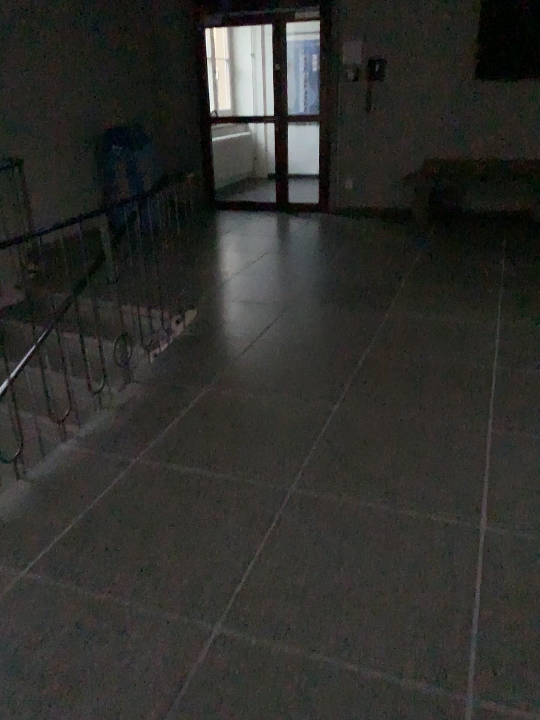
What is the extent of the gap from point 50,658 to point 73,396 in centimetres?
217

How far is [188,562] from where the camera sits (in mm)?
1942

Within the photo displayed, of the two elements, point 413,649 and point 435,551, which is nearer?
point 413,649

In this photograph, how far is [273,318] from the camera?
13.0 feet

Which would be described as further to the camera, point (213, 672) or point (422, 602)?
point (422, 602)

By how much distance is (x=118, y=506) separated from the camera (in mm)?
2230

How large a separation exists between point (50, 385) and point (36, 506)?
161 centimetres

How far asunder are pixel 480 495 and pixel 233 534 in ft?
3.03

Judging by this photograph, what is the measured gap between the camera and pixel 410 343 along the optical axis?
139 inches

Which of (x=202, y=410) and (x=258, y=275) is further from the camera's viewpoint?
(x=258, y=275)

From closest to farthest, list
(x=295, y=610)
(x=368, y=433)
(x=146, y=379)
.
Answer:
1. (x=295, y=610)
2. (x=368, y=433)
3. (x=146, y=379)

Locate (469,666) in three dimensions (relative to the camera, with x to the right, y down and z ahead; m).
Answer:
(0.52, 0.82, 1.55)

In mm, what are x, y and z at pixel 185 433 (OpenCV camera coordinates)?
(-373, 363, 2682)

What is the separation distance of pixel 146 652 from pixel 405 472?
1.18m

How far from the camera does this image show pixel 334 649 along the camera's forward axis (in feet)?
5.30

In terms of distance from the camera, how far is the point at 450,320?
12.6ft

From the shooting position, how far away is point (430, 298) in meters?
4.24

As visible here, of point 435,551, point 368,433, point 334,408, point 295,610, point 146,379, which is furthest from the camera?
point 146,379

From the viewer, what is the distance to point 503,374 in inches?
123

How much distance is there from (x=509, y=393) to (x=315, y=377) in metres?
0.96

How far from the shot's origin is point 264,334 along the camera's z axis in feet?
12.2

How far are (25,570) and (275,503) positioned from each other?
0.87m

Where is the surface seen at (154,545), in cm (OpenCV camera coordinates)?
(-39, 65, 202)
